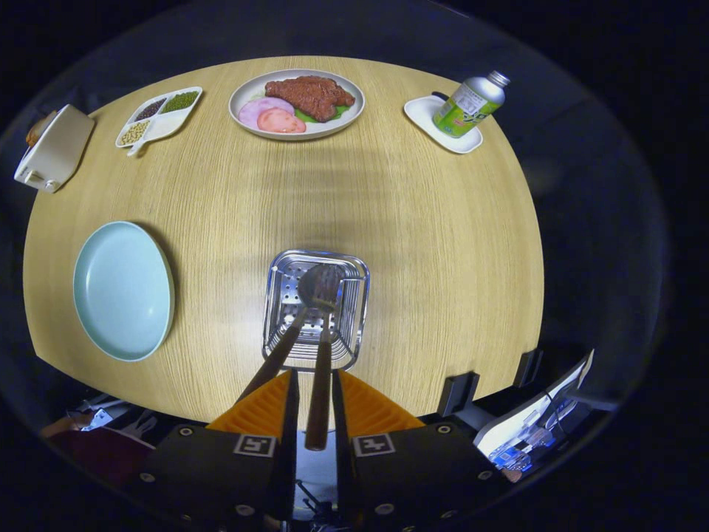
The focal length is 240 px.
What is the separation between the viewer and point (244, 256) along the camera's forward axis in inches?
10.23

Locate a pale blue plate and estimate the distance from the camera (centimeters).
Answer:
(123, 290), 20.9 centimeters

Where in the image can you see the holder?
[315,316]

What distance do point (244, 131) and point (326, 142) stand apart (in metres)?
0.123

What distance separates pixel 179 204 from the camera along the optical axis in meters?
0.247

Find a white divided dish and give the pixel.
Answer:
[159, 117]

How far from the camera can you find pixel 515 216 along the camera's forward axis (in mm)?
349

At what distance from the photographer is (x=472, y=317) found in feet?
1.016

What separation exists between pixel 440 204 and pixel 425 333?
20.0 centimetres

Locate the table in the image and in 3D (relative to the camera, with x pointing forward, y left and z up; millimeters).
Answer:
(428, 244), at (305, -98, 32)

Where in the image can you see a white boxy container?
(55, 147)

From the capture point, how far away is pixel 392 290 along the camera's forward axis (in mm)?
289

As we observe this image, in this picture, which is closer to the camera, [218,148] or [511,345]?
[218,148]

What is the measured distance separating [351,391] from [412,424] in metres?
0.040

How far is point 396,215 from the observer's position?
0.988ft

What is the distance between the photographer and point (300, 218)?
0.912 feet

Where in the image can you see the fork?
[323, 355]

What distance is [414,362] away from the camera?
285mm

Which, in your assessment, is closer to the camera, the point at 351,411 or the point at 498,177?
the point at 351,411

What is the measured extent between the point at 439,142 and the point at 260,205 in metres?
0.293

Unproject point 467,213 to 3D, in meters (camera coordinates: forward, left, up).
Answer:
(0.325, -0.171, 0.088)

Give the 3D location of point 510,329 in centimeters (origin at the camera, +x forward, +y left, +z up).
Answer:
(32.5, -26.3, -11.3)

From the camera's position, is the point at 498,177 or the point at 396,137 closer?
the point at 396,137
